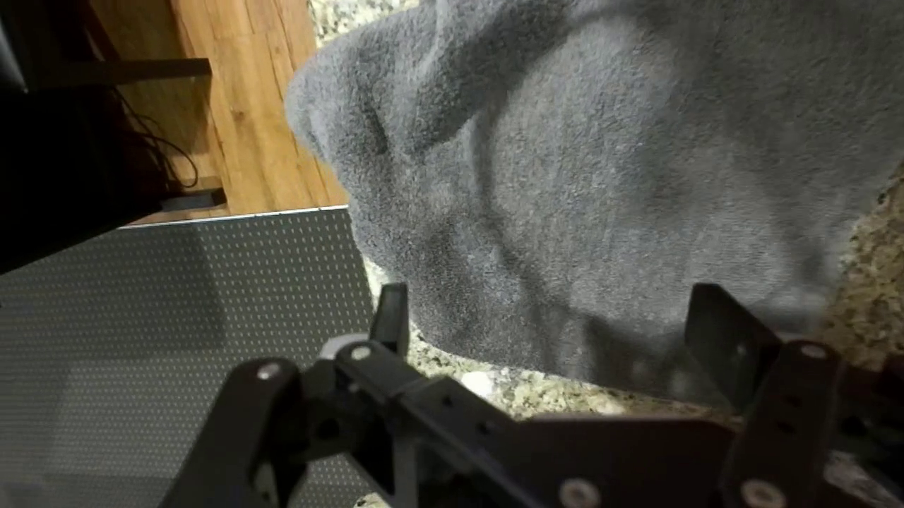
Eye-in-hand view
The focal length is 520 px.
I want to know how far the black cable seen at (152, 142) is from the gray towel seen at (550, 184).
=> 136.0 centimeters.
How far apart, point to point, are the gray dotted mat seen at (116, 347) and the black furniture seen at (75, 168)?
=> 65.7 centimeters.
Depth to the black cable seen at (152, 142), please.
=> 134.9 centimeters.
